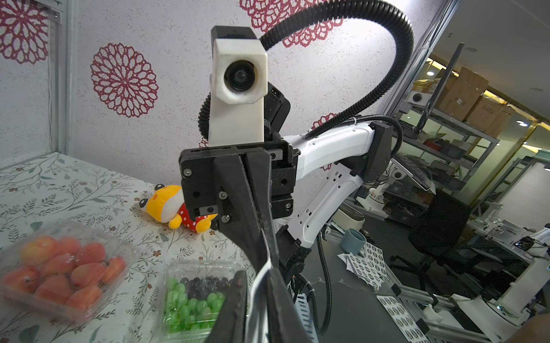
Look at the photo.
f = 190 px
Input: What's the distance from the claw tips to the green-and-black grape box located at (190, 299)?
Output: 34.0cm
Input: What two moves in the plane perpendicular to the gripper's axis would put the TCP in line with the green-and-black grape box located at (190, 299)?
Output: left: 13.1cm; down: 27.4cm
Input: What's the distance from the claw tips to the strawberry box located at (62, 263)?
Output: 40.4cm
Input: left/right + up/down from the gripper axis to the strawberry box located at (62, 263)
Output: left: 32.5cm; down: 18.4cm
